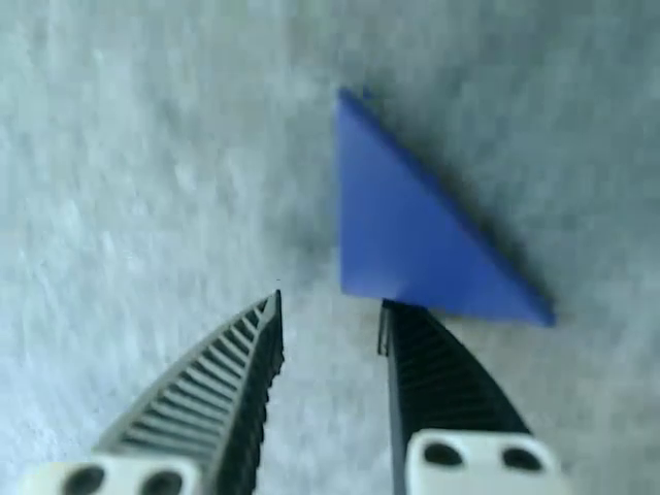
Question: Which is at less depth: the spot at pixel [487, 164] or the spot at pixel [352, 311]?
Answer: The spot at pixel [487, 164].

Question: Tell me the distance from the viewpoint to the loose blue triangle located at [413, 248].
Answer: 12.0 centimeters.

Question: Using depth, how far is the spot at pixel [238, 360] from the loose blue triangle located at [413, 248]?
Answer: 5.1 centimeters.

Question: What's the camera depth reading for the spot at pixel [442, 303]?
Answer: 12.2 centimeters.

